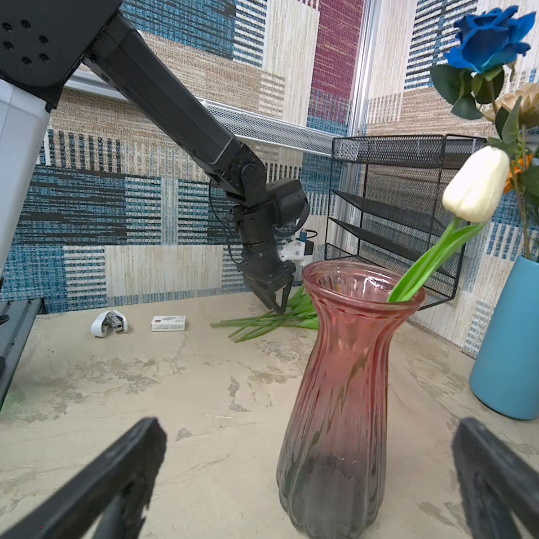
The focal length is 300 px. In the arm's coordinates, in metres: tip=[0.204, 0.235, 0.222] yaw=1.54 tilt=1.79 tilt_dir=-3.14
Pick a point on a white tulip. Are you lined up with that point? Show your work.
White tulip: pixel (473, 192)
Spot straight below the gripper: below the picture
Gap right in the picture ≈ 0.097 m
Gap up in the picture ≈ 0.115 m
Picture right, in the arm's axes = (cos(yaw), sin(yaw)) = (cos(1.54), sin(1.54)) = (0.031, 1.000)
Picture up, in the arm's axes = (-sin(yaw), cos(yaw)) = (-1.000, 0.031)
Move = gap right × picture right + gap up × picture up = 0.097 × (0.031, 1.000) + 0.115 × (-1.000, 0.031) = (-0.112, 0.101) m
New position = tip + move = (0.204, 0.235) + (-0.112, 0.101) = (0.092, 0.336) m
Distance to move = √((-0.112)² + 0.101²) = 0.151 m
Lined up (within 0.02 m)? 0.151 ≥ 0.02, so no
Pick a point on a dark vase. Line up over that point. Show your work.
Dark vase: pixel (333, 452)
Spot straight below the gripper: below the picture
Gap right in the picture ≈ 0.038 m
Gap up in the picture ≈ 0.128 m
Picture right, in the arm's axes = (cos(yaw), sin(yaw)) = (cos(1.54), sin(1.54)) = (0.031, 1.000)
Picture up, in the arm's axes = (-sin(yaw), cos(yaw)) = (-1.000, 0.031)
Move = gap right × picture right + gap up × picture up = 0.038 × (0.031, 1.000) + 0.128 × (-1.000, 0.031) = (-0.127, 0.042) m
New position = tip + move = (0.204, 0.235) + (-0.127, 0.042) = (0.077, 0.277) m
Distance to move = √((-0.127)² + 0.042²) = 0.134 m
Lined up before the move (within 0.02 m)? 0.134 ≥ 0.02, so no
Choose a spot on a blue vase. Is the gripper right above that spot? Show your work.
Blue vase: pixel (521, 346)
Spot straight below the gripper: below the picture
Gap right in the picture ≈ 0.315 m
Gap up in the picture ≈ 0.302 m
Picture right, in the arm's axes = (cos(yaw), sin(yaw)) = (cos(1.54), sin(1.54)) = (0.031, 1.000)
Picture up, in the arm's axes = (-sin(yaw), cos(yaw)) = (-1.000, 0.031)
Move = gap right × picture right + gap up × picture up = 0.315 × (0.031, 1.000) + 0.302 × (-1.000, 0.031) = (-0.292, 0.324) m
New position = tip + move = (0.204, 0.235) + (-0.292, 0.324) = (-0.088, 0.559) m
Distance to move = √((-0.292)² + 0.324²) = 0.436 m
Lined up (within 0.02 m)? 0.436 ≥ 0.02, so no
